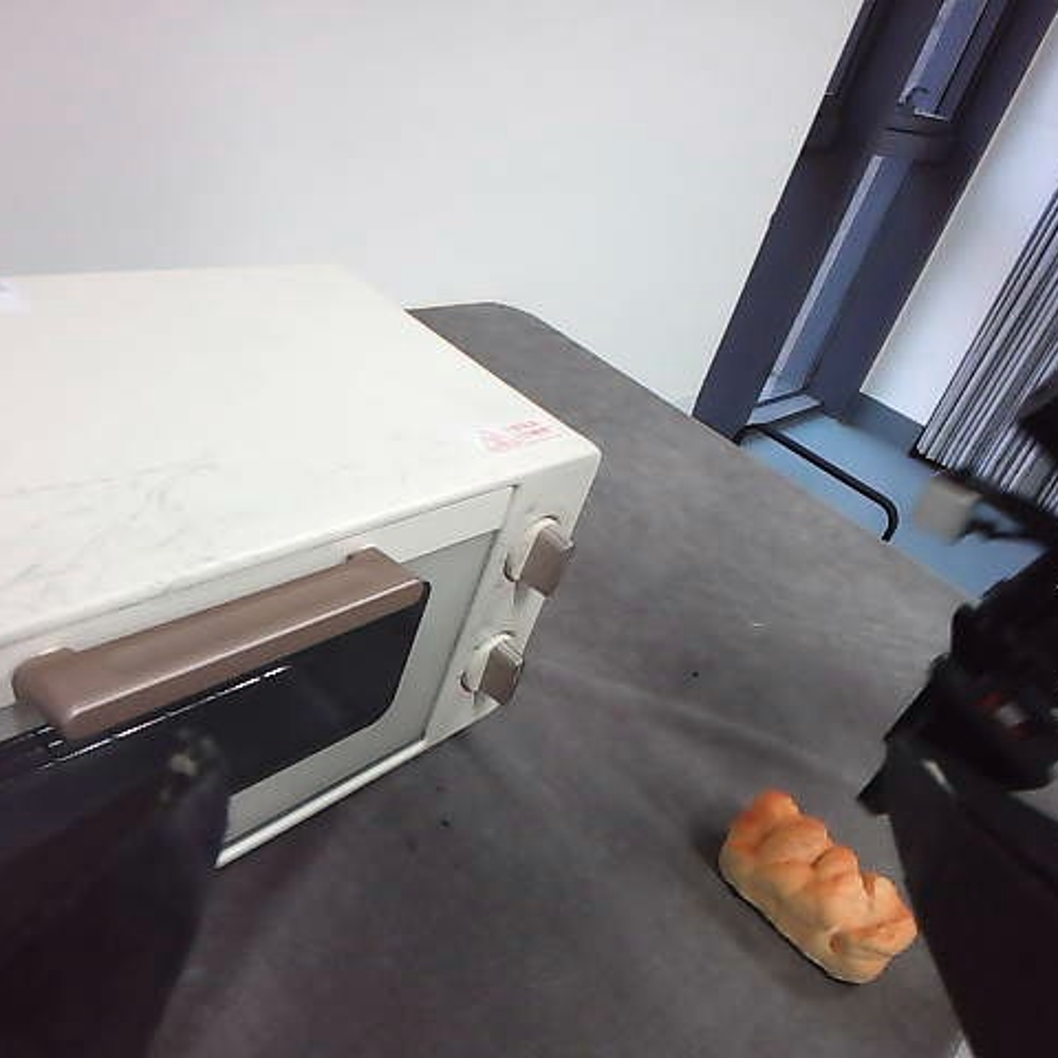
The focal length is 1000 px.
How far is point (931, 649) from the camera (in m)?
0.848
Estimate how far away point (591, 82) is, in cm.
111.9
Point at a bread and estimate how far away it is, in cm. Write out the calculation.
Location: (818, 884)
Endpoints: (779, 932), (851, 849)
Apparent size = √((851 − 779)² + (932 − 849)²) = 110 px
Physical size ≈ 5.9 cm
Distance = focal length × physical size ÷ apparent size = 1000 × 5.9 ÷ 110 = 53.6 cm
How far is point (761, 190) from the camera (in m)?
1.574
